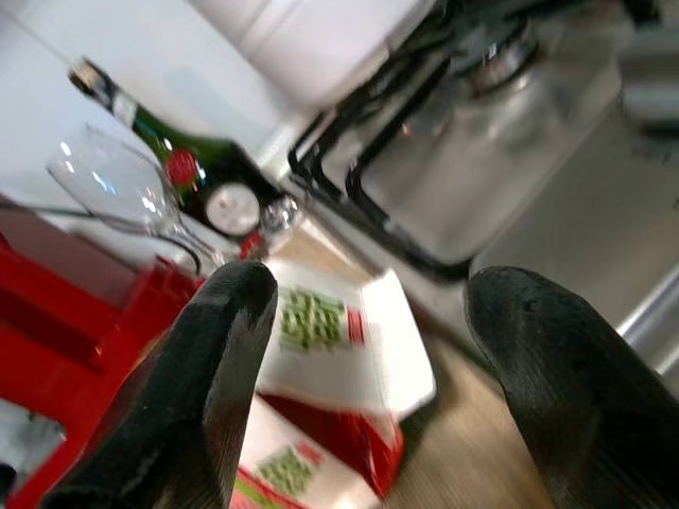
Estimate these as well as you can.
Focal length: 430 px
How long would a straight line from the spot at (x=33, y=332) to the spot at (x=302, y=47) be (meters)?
approximately 0.316 m
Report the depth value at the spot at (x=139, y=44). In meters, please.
approximately 0.482 m
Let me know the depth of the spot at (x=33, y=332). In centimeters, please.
approximately 35.0 cm
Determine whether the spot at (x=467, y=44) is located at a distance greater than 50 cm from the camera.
no
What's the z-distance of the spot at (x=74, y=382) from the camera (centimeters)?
approximately 35.8 cm
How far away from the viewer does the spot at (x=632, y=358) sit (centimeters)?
approximately 6.3 cm
